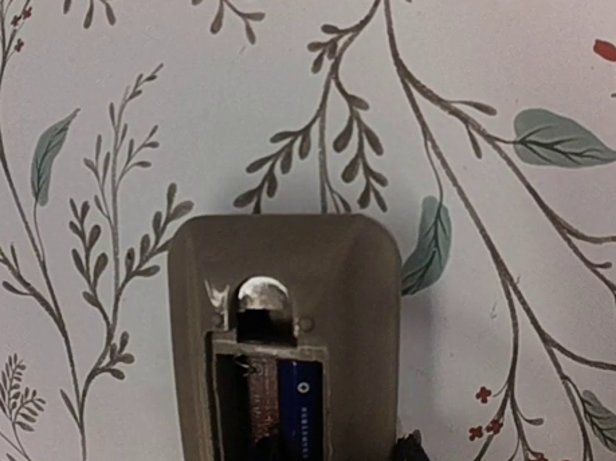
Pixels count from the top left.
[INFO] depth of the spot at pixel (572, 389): 97 mm
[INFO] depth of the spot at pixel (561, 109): 97 mm
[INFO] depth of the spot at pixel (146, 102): 111 mm
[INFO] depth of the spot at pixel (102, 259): 113 mm
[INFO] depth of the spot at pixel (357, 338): 83 mm
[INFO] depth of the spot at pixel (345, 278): 83 mm
